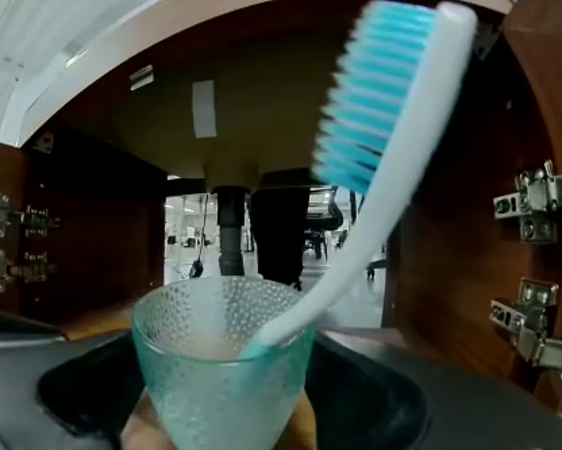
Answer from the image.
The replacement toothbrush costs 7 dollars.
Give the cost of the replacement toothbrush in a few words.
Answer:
7 dollars
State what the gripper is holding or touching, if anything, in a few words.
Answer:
A textured cup with a toothbrush
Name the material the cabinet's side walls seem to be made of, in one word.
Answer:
Wood
The drain pipe @ (228,230) is how far from the camera?
Answer:
Approx. 10.5 inches
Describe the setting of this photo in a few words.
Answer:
Inside an under-sink cabinet
Tell me how far into the scene pixel (214,115) sits, measured from the camera.
Answer:
Approx. 7.5 inches
